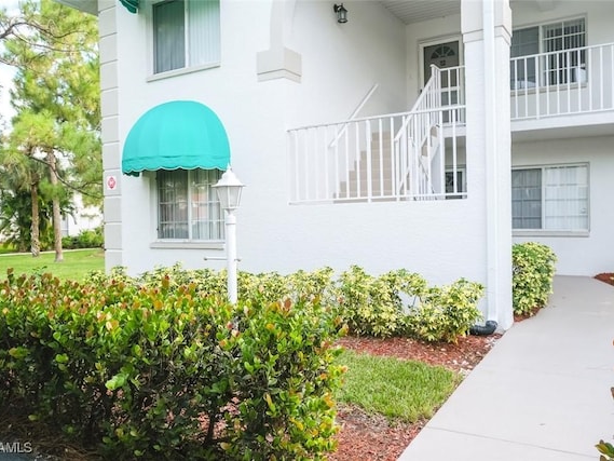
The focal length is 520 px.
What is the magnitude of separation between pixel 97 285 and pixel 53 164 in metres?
15.6

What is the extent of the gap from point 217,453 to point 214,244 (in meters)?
6.07

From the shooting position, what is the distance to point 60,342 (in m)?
3.34

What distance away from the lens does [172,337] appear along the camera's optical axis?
3227 mm

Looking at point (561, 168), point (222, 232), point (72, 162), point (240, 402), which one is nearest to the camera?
point (240, 402)

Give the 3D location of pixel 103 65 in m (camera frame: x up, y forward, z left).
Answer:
(3.29, 10.44, 4.07)

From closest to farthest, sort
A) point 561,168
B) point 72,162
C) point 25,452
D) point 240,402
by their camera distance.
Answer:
point 240,402, point 25,452, point 561,168, point 72,162

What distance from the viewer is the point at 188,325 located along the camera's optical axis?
3.30m

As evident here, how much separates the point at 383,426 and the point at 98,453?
6.82ft

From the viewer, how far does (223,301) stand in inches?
146

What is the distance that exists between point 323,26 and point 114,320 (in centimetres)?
754

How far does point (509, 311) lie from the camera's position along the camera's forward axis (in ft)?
23.1

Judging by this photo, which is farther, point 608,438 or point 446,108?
point 446,108

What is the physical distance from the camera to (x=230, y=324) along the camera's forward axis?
3293mm

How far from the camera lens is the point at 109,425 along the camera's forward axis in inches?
128

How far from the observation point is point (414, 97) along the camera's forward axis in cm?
1281

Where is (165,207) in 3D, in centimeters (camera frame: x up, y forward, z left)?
(43, 989, 267)

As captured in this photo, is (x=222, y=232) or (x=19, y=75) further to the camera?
(x=19, y=75)

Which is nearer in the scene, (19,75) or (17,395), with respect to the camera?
(17,395)

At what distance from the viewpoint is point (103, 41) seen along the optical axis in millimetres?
10440

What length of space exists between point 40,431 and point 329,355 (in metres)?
2.26

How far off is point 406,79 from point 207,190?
6206 millimetres

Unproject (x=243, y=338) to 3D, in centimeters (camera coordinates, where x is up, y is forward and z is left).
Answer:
(-64, 311, 38)
